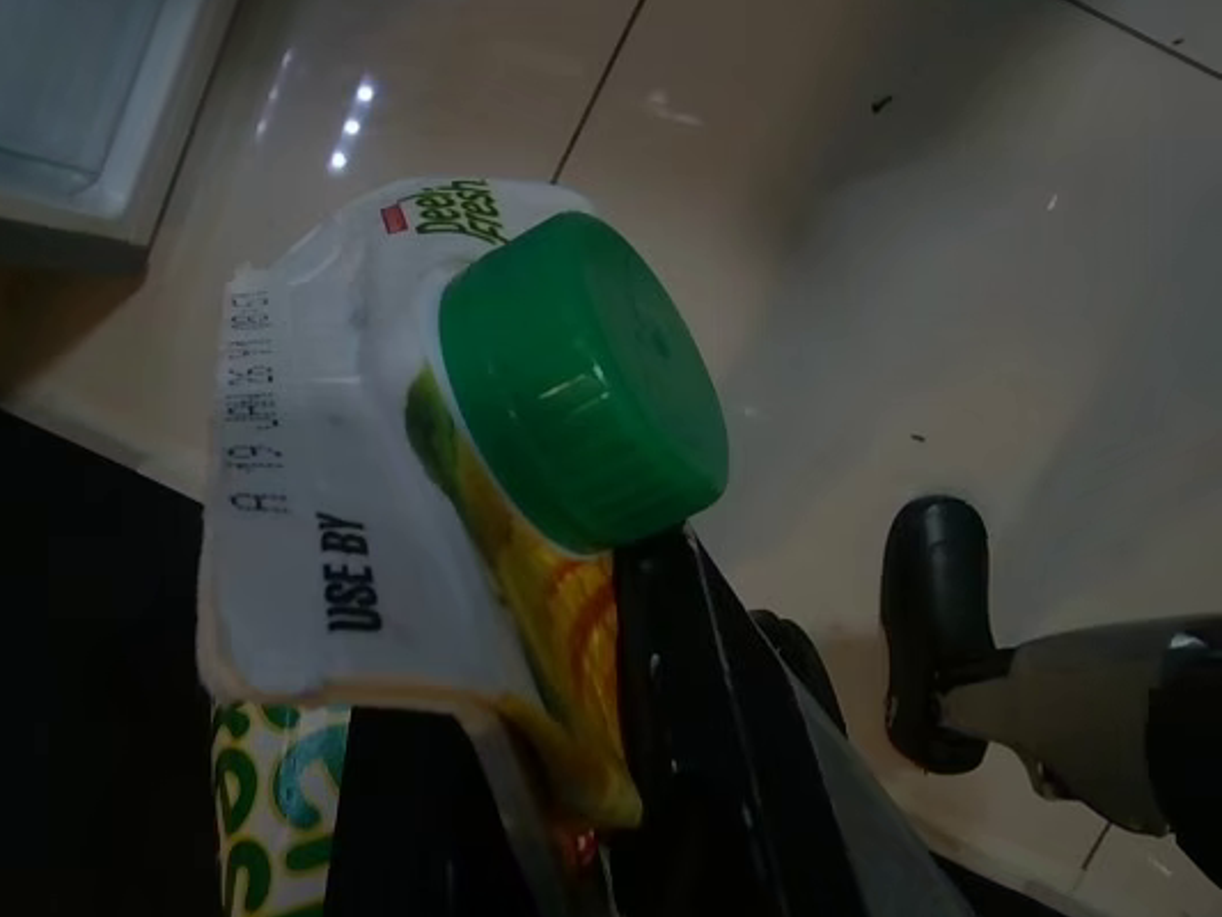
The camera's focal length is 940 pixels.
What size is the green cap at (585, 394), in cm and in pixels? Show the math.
Real size ≈ 2.7 cm
Edge pixels: (504, 245), (660, 531)
Size in pixels = √((660 − 504)² + (531 − 245)²) = 326 px
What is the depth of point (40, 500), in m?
0.70
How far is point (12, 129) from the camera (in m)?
0.48
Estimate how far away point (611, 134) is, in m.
0.65
